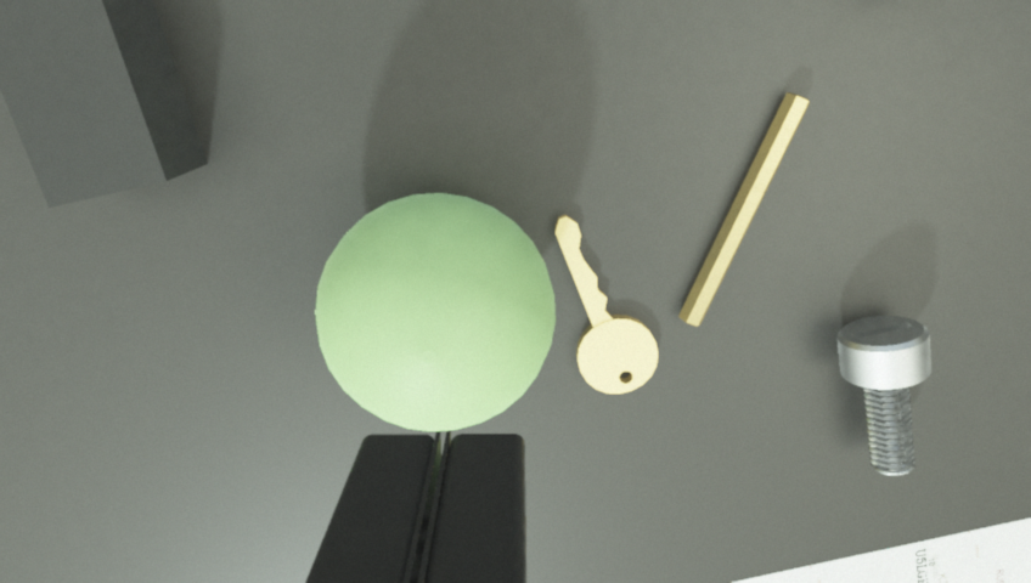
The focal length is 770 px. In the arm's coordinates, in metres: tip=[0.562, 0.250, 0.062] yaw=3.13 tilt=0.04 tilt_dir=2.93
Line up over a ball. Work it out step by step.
Ball: pixel (435, 312)
Spot straight below the gripper: (460, 344)
Offset right in the image ≈ -0.004 m
Offset up in the image ≈ 0.007 m
Image right, in the arm's axes = (cos(yaw), sin(yaw)) = (cos(3.13), sin(3.13)) = (-1.000, 0.012)
Image up, in the arm's axes = (-sin(yaw), cos(yaw)) = (-0.012, -1.000)
Move = offset right · image right + offset up · image up = -0.004 · (-1.000, 0.012) + 0.007 · (-0.012, -1.000) = (0.004, -0.007) m
Goal = tip + move = (0.562, 0.250) + (0.004, -0.007) = (0.566, 0.243) m
Length of the move = √(0.004² + (-0.007)²) = 0.008 m
Lined up already (within 0.02 m)? 0.008 < 0.02, so yes
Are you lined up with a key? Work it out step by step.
Key: pixel (607, 332)
Spot straight below the gripper: (460, 344)
Offset right in the image ≈ 0.039 m
Offset up in the image ≈ -0.018 m
Image right, in the arm's axes = (cos(yaw), sin(yaw)) = (cos(3.13), sin(3.13)) = (-1.000, 0.012)
Image up, in the arm's axes = (-sin(yaw), cos(yaw)) = (-0.012, -1.000)
Move = offset right · image right + offset up · image up = 0.039 · (-1.000, 0.012) + (-0.018) · (-0.012, -1.000) = (-0.039, 0.018) m
Goal = tip + move = (0.562, 0.250) + (-0.039, 0.018) = (0.523, 0.268) m
Length of the move = √((-0.039)² + 0.018²) = 0.043 m
Lined up (within 0.02 m)? 0.043 ≥ 0.02, so no
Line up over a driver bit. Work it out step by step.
Driver bit: pixel (744, 208)
Spot straight below the gripper: (460, 344)
Offset right in the image ≈ 0.074 m
Offset up in the image ≈ 0.017 m
Image right, in the arm's axes = (cos(yaw), sin(yaw)) = (cos(3.13), sin(3.13)) = (-1.000, 0.012)
Image up, in the arm's axes = (-sin(yaw), cos(yaw)) = (-0.012, -1.000)
Move = offset right · image right + offset up · image up = 0.074 · (-1.000, 0.012) + 0.017 · (-0.012, -1.000) = (-0.074, -0.016) m
Goal = tip + move = (0.562, 0.250) + (-0.074, -0.016) = (0.488, 0.234) m
Length of the move = √((-0.074)² + (-0.016)²) = 0.076 m
Lined up already (within 0.02 m)? 0.076 ≥ 0.02, so no
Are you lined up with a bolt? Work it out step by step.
Bolt: pixel (888, 377)
Spot straight below the gripper: (460, 344)
Offset right in the image ≈ 0.110 m
Offset up in the image ≈ -0.026 m
Image right, in the arm's axes = (cos(yaw), sin(yaw)) = (cos(3.13), sin(3.13)) = (-1.000, 0.012)
Image up, in the arm's axes = (-sin(yaw), cos(yaw)) = (-0.012, -1.000)
Move = offset right · image right + offset up · image up = 0.110 · (-1.000, 0.012) + (-0.026) · (-0.012, -1.000) = (-0.110, 0.027) m
Goal = tip + move = (0.562, 0.250) + (-0.110, 0.027) = (0.452, 0.277) m
Length of the move = √((-0.110)² + 0.027²) = 0.113 m
Lined up (within 0.02 m)? 0.113 ≥ 0.02, so no
